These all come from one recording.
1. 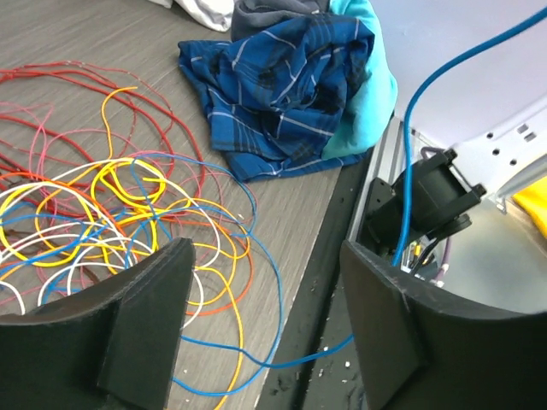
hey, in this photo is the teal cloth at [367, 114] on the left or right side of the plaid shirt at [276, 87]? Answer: right
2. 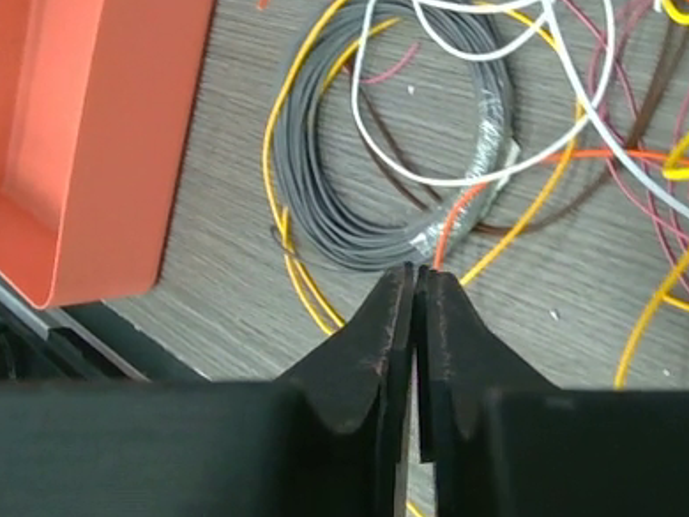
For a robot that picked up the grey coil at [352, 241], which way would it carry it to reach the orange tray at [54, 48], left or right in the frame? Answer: left
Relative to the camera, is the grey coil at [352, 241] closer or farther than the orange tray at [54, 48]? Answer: closer
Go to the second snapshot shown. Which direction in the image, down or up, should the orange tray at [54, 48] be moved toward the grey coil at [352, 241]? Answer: down
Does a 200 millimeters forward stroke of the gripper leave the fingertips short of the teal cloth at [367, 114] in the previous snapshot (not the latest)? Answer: yes
